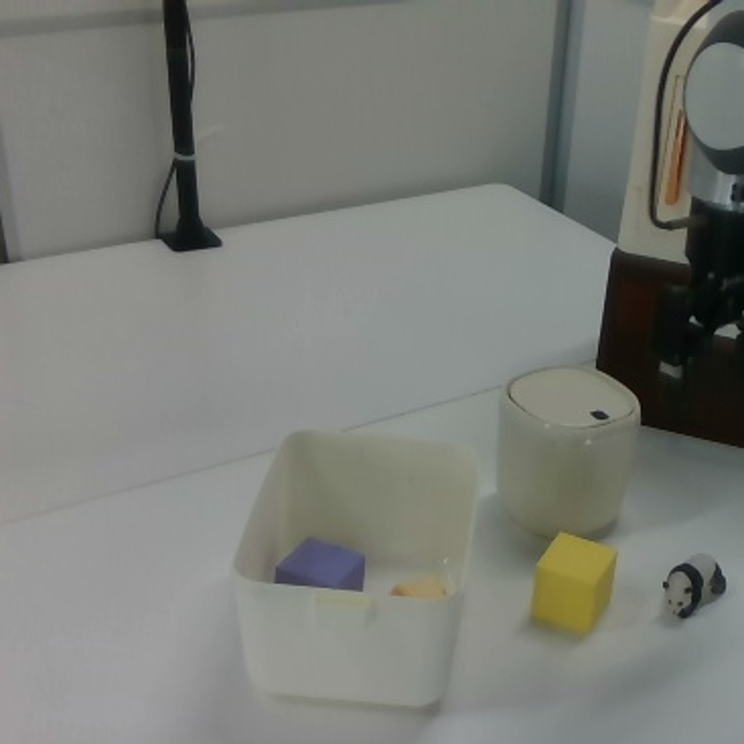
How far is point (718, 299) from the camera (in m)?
0.996
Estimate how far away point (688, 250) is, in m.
0.990
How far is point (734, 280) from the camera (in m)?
1.001
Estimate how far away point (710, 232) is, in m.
0.963
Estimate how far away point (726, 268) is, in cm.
96.9
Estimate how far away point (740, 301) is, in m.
1.018
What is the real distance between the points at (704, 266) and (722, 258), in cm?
1.7
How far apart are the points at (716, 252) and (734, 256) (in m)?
0.015
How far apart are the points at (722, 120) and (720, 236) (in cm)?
17.2
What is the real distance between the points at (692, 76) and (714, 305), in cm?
22.8
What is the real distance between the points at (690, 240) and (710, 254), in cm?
2.5
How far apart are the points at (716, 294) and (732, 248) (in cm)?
4.5
